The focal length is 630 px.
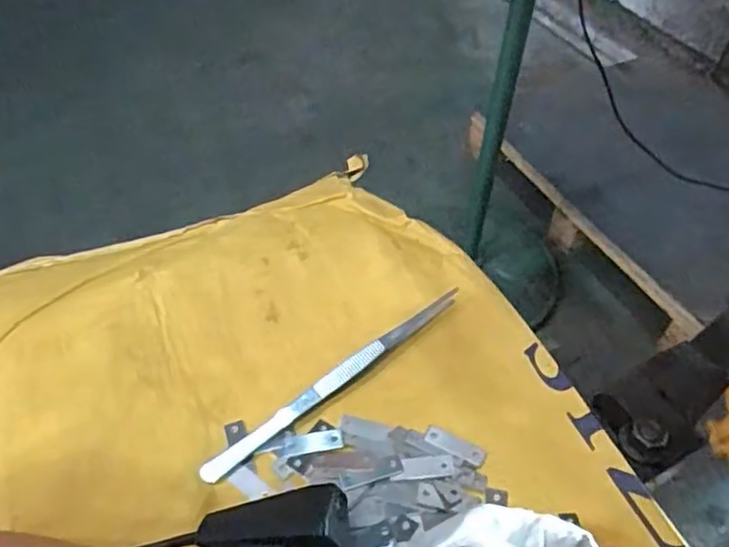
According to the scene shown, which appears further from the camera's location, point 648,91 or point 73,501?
point 648,91

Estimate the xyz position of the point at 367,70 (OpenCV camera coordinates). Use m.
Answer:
(0.008, -0.577, 1.795)

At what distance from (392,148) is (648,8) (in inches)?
30.32

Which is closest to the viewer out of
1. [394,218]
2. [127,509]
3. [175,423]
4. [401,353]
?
[127,509]

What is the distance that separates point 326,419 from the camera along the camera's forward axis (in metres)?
0.376

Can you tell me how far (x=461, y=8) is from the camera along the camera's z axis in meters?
1.865

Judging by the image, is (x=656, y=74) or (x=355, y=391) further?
(x=656, y=74)

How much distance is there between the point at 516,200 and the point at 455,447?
111.1cm

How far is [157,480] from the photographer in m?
0.343

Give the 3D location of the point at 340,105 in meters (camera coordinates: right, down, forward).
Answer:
(-0.065, -0.463, 1.736)

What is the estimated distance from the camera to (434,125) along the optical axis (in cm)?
163.6

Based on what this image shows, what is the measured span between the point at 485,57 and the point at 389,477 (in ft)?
5.260

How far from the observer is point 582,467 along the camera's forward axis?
35.5 cm

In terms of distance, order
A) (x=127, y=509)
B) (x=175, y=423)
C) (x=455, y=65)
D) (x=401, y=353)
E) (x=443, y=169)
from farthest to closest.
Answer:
1. (x=455, y=65)
2. (x=443, y=169)
3. (x=401, y=353)
4. (x=175, y=423)
5. (x=127, y=509)

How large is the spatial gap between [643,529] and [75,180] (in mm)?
1859

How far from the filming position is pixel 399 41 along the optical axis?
1.840 meters

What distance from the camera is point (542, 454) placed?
36.3cm

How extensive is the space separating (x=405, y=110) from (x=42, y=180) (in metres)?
1.084

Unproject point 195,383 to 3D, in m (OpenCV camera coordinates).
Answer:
(-0.104, 0.068, 0.387)

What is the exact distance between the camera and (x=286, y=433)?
0.370 meters

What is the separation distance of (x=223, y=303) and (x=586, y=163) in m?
1.287

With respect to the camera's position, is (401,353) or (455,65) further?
(455,65)

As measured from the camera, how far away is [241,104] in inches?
69.71
